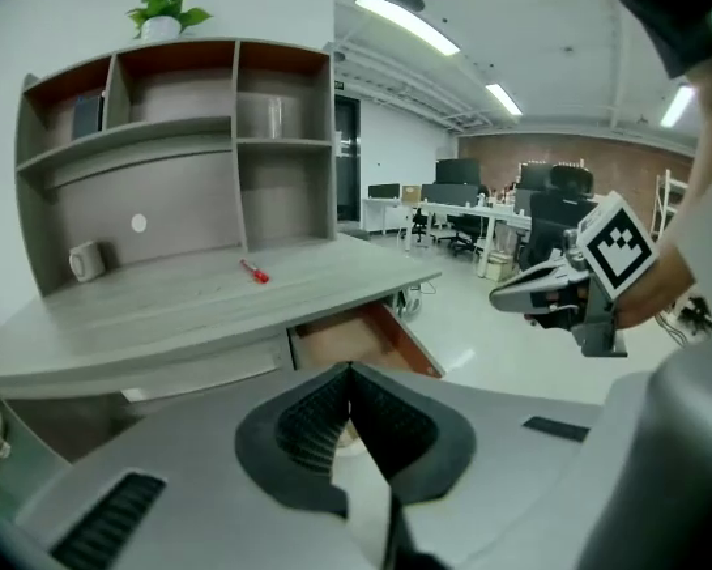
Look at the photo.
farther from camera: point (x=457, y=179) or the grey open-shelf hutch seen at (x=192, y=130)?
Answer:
Point (x=457, y=179), it's more distant.
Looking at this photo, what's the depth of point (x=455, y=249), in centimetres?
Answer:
Estimated at 305.1 centimetres.
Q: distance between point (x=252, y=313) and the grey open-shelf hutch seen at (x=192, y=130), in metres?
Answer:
Close to 0.494 metres.
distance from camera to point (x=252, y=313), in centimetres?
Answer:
About 22.1 centimetres.
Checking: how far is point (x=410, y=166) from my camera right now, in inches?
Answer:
I'd estimate 149.2 inches.
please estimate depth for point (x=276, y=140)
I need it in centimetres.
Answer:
37.1 centimetres from the camera.
